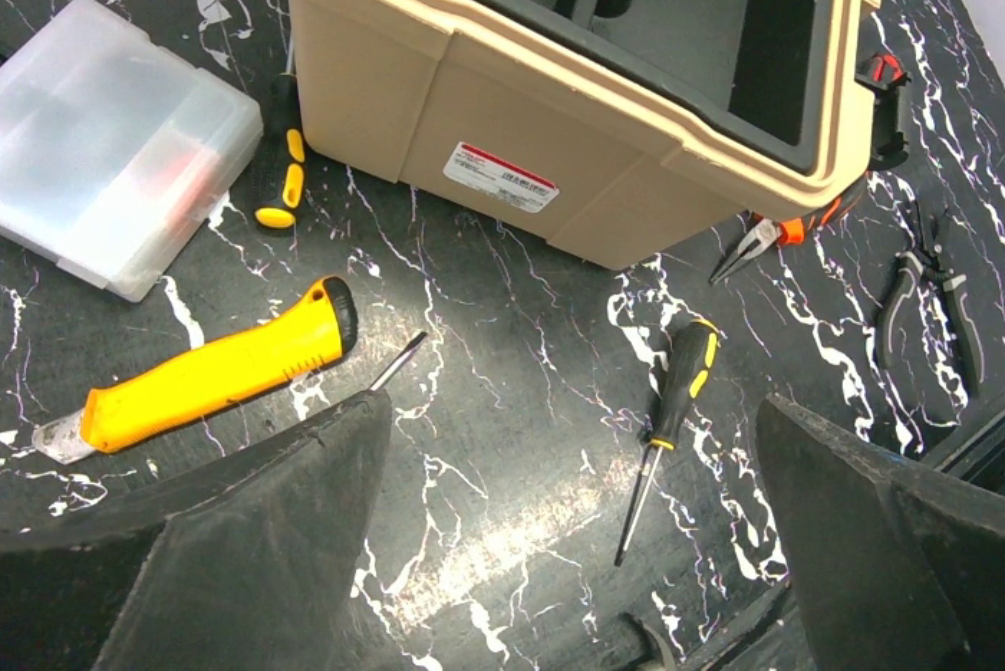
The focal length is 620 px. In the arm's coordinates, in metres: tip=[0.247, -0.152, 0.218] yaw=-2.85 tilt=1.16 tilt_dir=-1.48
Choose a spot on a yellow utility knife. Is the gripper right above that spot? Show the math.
Yellow utility knife: pixel (247, 362)
Spot straight below the gripper: (415, 448)
Gap right in the image ~ -0.084 m
Gap up in the image ~ 0.036 m
Image right, in the arm's axes = (cos(yaw), sin(yaw)) = (cos(-2.85), sin(-2.85)) = (-0.958, -0.287)
Image up, in the arm's axes = (-sin(yaw), cos(yaw)) = (0.287, -0.958)
Move = gap right * image right + gap up * image up = -0.084 * (-0.958, -0.287) + 0.036 * (0.287, -0.958) = (0.091, -0.010) m
Target = tip + move = (0.247, -0.152) + (0.091, -0.010) = (0.338, -0.162) m
Length of the move = sqrt(0.091**2 + (-0.010)**2) = 0.092 m
Lined up (within 0.02 m)? 0.092 >= 0.02, so no
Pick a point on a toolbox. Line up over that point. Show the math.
Toolbox: pixel (615, 111)
Spot straight below the gripper: (415, 448)
Gap right in the image ~ 0.030 m
Gap up in the image ~ 0.108 m
Image right, in the arm's axes = (cos(yaw), sin(yaw)) = (cos(-2.85), sin(-2.85)) = (-0.958, -0.287)
Image up, in the arm's axes = (-sin(yaw), cos(yaw)) = (0.287, -0.958)
Move = gap right * image right + gap up * image up = 0.030 * (-0.958, -0.287) + 0.108 * (0.287, -0.958) = (0.002, -0.112) m
Target = tip + move = (0.247, -0.152) + (0.002, -0.112) = (0.249, -0.264) m
Length of the move = sqrt(0.002**2 + (-0.112)**2) = 0.112 m
Lined up to begin with (within 0.02 m)? 0.112 >= 0.02, so no
